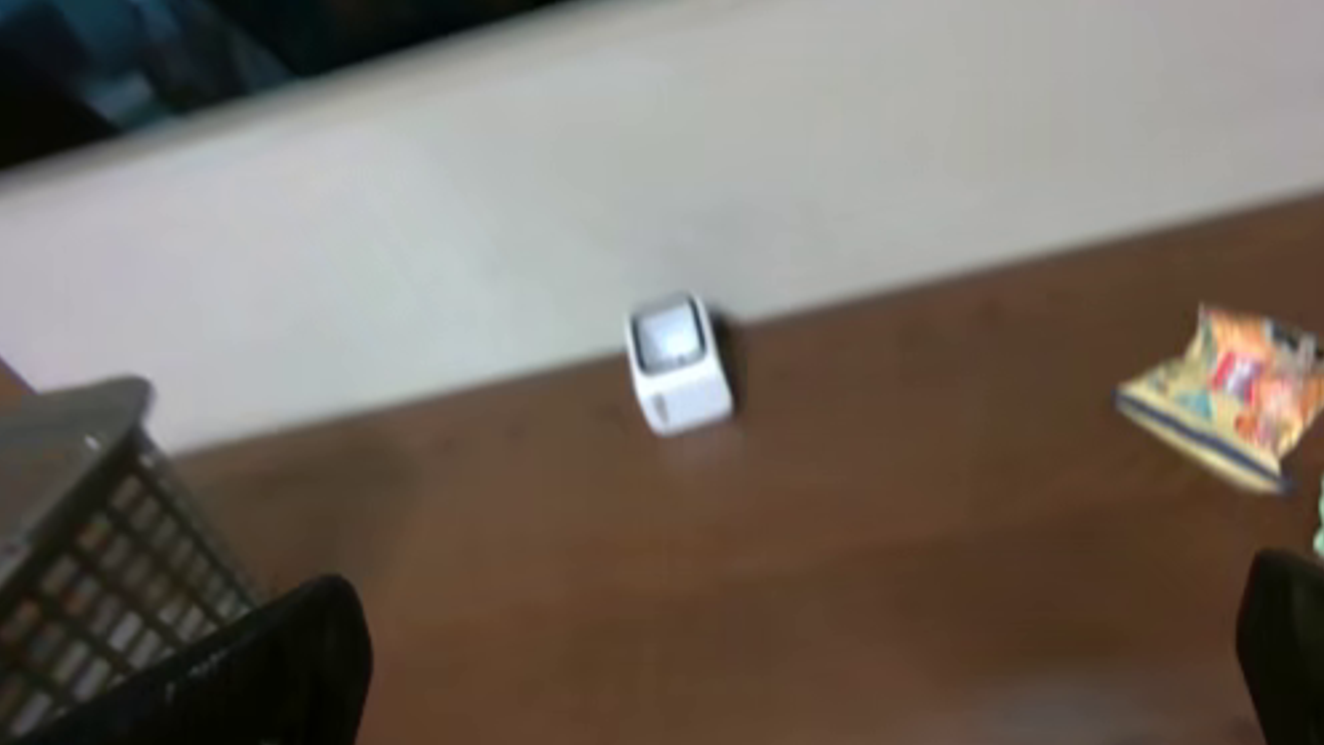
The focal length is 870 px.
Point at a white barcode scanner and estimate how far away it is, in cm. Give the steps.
Location: (679, 383)
Opposite edges: (658, 303), (693, 429)
Size in pixels = √((693 − 658)² + (429 − 303)²) = 131 px
True size ≈ 13.9 cm
Distance = focal length × true size ÷ size in pixels = 870 × 13.9 ÷ 131 = 92.3 cm
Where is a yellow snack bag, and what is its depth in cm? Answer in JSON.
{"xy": [1231, 399], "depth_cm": 67.8}
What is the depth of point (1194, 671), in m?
0.568
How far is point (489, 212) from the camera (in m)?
0.924
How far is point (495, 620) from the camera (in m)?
0.759
